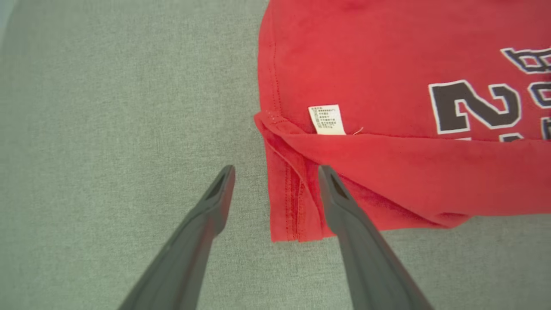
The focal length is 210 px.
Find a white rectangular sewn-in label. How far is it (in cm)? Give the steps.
Position in the image: (324, 114)
Edges: (313, 124), (340, 117)
Span in pixels = √((340 - 313)² + (124 - 117)²) = 28 px
Actual span ≈ 2.2 cm
Distance from the camera = focal length × actual span / span in pixels = 210 × 2.2 / 28 = 16.5 cm
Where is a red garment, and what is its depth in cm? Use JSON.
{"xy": [429, 74], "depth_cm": 16.7}
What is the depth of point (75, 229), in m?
0.18
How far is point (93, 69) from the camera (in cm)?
19.1
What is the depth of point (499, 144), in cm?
14.7
